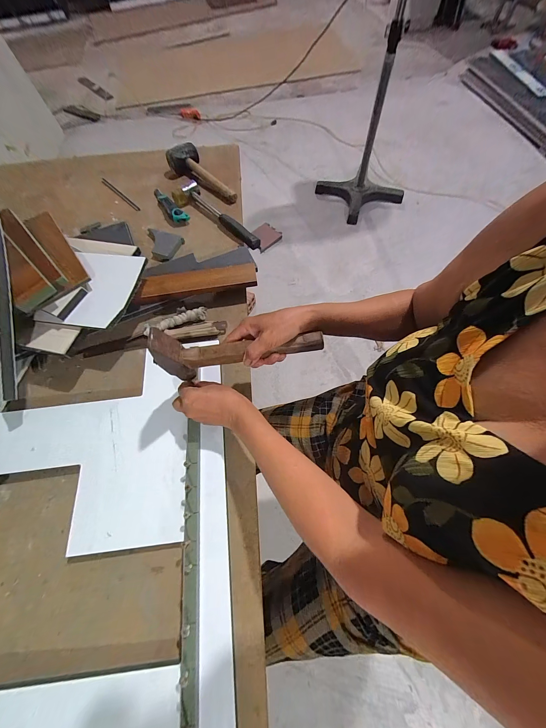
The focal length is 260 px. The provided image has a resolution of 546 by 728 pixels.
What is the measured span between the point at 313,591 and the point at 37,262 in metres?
0.716

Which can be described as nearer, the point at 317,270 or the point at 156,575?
the point at 156,575

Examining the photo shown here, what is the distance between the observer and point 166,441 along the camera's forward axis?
1.445ft

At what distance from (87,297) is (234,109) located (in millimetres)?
2229

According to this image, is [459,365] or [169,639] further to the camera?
[169,639]

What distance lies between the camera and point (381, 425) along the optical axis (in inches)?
10.39

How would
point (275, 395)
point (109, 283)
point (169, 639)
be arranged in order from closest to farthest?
point (169, 639) → point (109, 283) → point (275, 395)

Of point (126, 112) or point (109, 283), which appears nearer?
point (109, 283)

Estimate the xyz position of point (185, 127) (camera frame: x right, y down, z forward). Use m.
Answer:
(-0.591, -1.603, 1.757)

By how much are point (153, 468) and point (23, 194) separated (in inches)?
33.13

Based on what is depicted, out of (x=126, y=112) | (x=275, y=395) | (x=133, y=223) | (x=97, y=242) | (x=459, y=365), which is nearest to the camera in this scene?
(x=459, y=365)

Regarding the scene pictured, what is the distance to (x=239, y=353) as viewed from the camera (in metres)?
0.383

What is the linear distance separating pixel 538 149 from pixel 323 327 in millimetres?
1954

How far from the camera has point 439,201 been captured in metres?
1.371

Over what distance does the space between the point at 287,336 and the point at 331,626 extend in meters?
0.423

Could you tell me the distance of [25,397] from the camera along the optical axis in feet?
1.620

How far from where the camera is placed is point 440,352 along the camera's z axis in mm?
238

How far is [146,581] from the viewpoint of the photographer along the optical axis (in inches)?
14.81

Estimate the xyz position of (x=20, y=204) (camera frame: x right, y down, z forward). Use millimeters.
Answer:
(-675, -428, 693)

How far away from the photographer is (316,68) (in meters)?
1.844

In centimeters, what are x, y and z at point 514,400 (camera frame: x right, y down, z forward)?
(16.8, 2.6, 18.0)

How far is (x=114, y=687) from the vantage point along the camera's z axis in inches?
12.65

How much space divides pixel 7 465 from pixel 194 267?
18.89 inches
